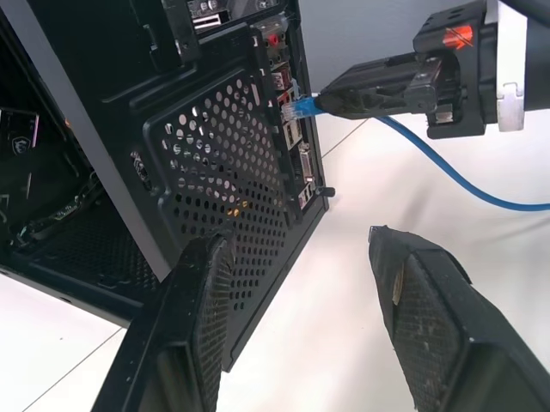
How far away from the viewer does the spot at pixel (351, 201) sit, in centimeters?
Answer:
35.4 centimeters.
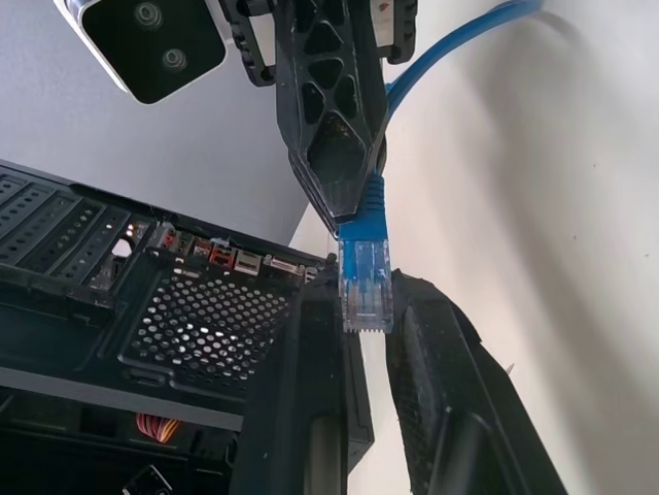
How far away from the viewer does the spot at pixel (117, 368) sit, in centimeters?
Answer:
22.9 centimeters.
